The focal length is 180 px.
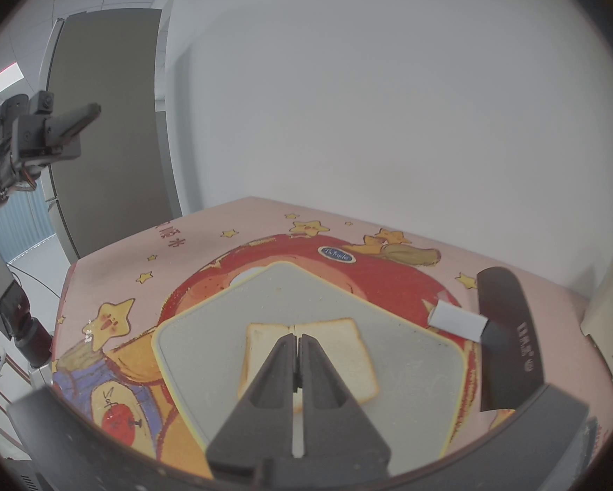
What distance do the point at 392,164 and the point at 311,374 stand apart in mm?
398

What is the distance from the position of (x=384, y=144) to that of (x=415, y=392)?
0.405 m

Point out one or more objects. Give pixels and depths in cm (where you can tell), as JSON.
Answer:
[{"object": "small white block", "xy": [459, 321], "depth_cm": 14.5}, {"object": "black-bladed knife", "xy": [505, 339]}]

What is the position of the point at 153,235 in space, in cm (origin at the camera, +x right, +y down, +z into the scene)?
(-36.4, -2.3, 35.0)

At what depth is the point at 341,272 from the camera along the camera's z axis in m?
0.253

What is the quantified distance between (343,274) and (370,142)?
11.57 inches

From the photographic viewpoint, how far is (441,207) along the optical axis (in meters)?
0.316

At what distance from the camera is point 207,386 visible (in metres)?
0.108

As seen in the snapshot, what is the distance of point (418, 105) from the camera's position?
0.262 metres

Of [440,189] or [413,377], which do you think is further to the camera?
[440,189]

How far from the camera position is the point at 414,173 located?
0.323 m

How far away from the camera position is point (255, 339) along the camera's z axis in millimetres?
145

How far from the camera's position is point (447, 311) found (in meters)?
0.152

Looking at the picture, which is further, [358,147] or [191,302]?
[358,147]

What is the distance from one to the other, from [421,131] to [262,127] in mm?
440

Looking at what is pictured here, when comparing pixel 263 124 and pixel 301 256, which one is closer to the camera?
pixel 301 256

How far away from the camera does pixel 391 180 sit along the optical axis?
1.171 feet

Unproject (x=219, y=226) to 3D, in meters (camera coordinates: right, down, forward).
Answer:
(-0.202, -0.044, 0.393)
